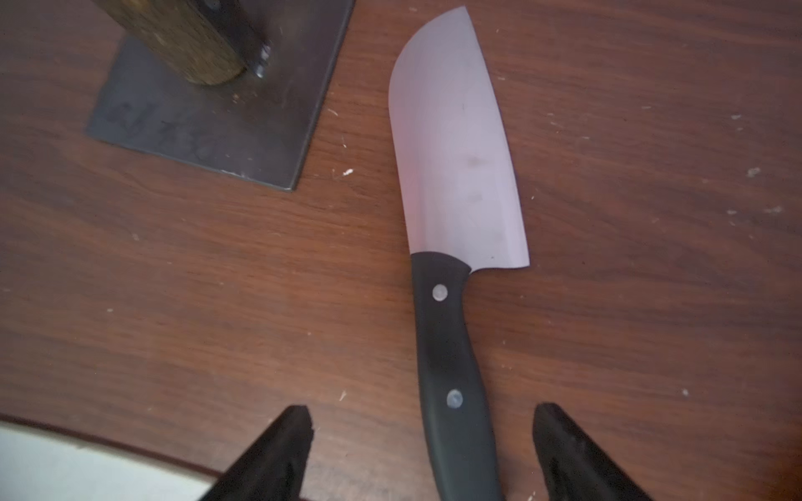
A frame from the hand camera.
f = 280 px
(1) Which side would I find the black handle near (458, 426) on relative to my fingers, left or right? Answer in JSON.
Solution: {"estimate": "right"}
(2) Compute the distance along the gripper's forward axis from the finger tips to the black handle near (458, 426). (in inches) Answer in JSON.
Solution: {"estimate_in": 0.8}
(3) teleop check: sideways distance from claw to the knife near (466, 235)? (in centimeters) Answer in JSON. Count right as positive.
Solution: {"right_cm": 2.9}
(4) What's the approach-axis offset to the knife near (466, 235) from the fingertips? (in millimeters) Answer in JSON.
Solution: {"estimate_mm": 84}
